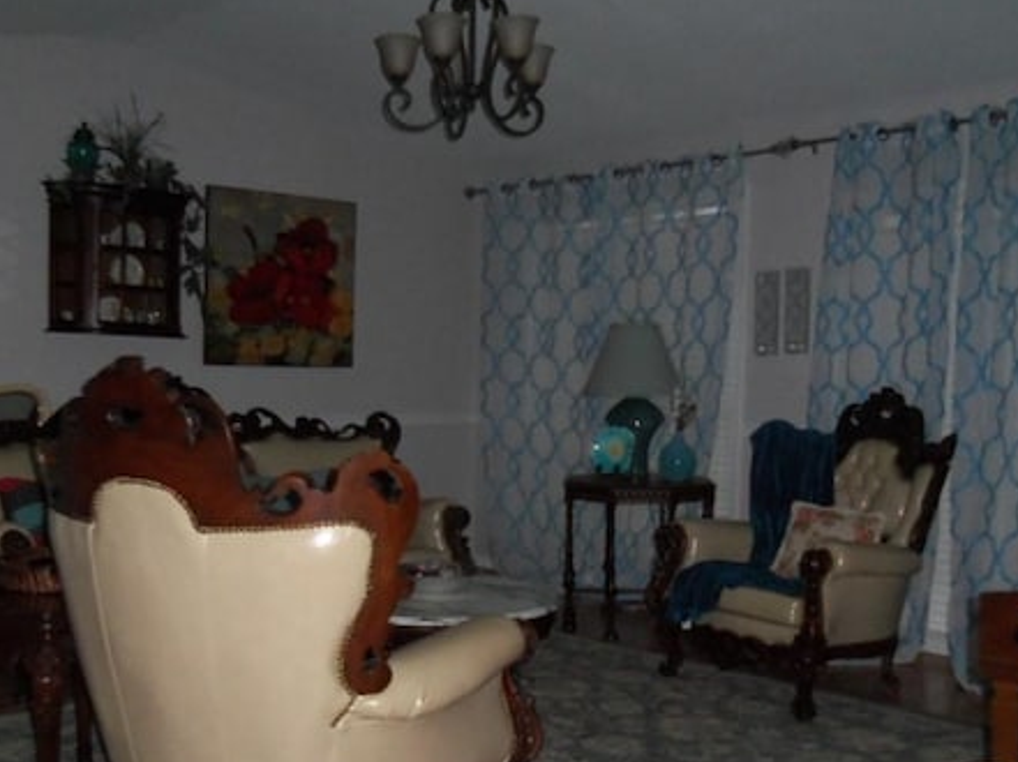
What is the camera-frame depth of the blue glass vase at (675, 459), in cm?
559.8
